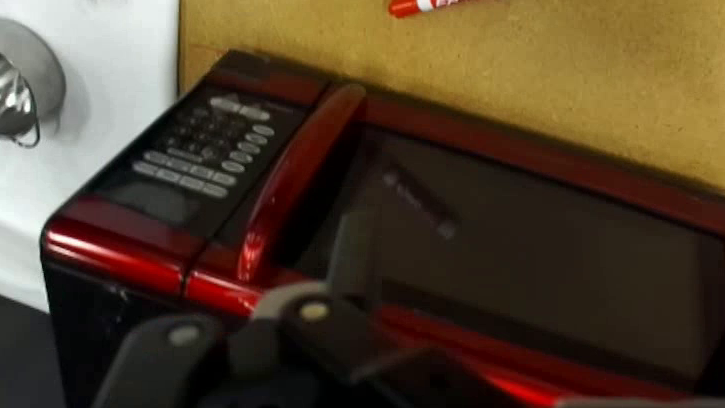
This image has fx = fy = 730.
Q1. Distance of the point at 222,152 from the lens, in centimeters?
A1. 56.1 centimeters

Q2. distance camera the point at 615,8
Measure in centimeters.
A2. 56.7 centimeters

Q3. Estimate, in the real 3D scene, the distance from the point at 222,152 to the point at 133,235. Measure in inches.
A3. 3.9 inches

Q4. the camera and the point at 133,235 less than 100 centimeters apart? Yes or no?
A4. yes

